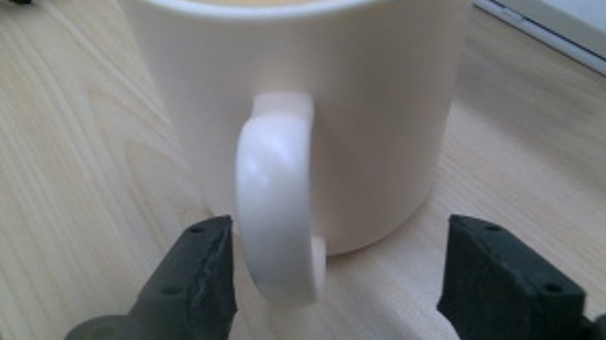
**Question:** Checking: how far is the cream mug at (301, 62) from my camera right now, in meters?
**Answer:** About 0.089 m

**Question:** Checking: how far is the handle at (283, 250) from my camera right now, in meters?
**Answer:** About 0.082 m

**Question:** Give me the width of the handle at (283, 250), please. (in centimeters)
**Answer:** About 1.4 cm

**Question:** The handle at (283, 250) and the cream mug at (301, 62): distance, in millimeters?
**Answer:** About 38 mm

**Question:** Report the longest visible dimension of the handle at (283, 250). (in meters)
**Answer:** About 0.044 m

